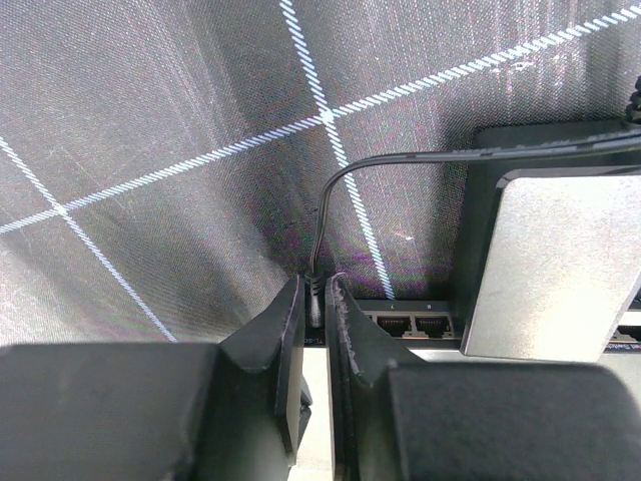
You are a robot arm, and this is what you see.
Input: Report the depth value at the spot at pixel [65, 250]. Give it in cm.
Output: 15.3 cm
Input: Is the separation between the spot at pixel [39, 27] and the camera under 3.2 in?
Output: no
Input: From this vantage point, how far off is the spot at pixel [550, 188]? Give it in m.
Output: 0.092 m
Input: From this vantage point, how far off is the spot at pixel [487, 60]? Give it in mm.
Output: 105 mm
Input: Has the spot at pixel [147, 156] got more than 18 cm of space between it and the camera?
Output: no
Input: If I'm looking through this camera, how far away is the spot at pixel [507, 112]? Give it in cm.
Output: 11.2 cm
